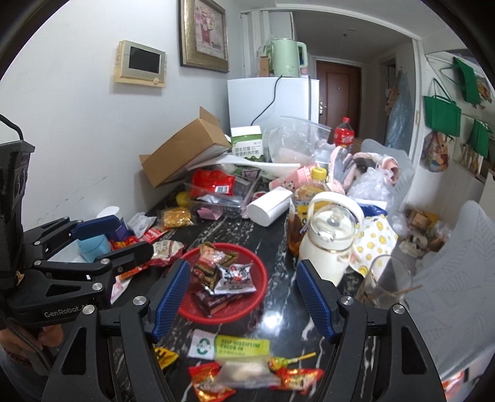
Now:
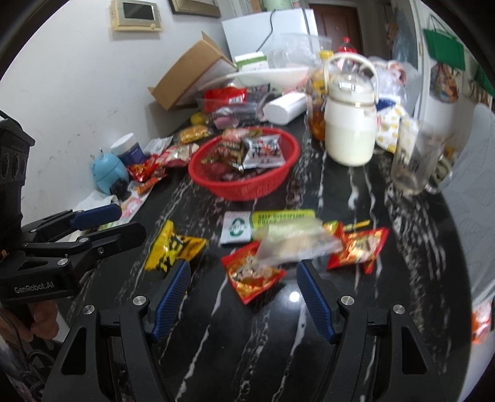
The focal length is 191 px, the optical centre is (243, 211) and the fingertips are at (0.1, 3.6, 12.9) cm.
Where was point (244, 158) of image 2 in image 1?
[216, 285]
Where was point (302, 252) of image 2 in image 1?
[248, 382]
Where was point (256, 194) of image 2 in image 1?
[222, 321]
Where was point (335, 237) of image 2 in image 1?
[276, 375]
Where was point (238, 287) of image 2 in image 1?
[199, 394]
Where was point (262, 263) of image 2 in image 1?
[218, 384]
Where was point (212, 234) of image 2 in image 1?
[182, 345]
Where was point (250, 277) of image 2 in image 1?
[209, 390]
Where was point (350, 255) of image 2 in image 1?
[286, 387]
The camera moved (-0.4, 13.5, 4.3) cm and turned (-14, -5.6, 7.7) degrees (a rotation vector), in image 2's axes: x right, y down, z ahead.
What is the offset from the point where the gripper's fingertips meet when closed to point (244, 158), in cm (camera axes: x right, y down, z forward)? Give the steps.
Match in image 1: (216, 285)
Lens distortion: too large to triangulate
Depth by eye ≈ 30.0 cm
Right of the camera ≈ 0.2 cm
Down from the camera ≈ -8.5 cm
From the fingertips = (right, down, depth) - fingertips = (0.2, -8.5, 30.0) - (0.1, 3.6, 12.9) = (0.1, -12.1, 17.1) cm
Is that point where the fingertips would close? no
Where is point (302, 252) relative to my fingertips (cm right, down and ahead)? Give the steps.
Match in image 1: (248, 382)
Lens distortion: too large to triangulate
Depth by eye ≈ 18.0 cm
Right of the camera ≈ 5.8 cm
Down from the camera ≈ 4.1 cm
From the fingertips = (right, down, depth) - fingertips = (5.8, 4.1, 18.0) - (0.1, 3.6, 12.9) = (5.7, 0.5, 5.1) cm
Is that point where the fingertips would close? no
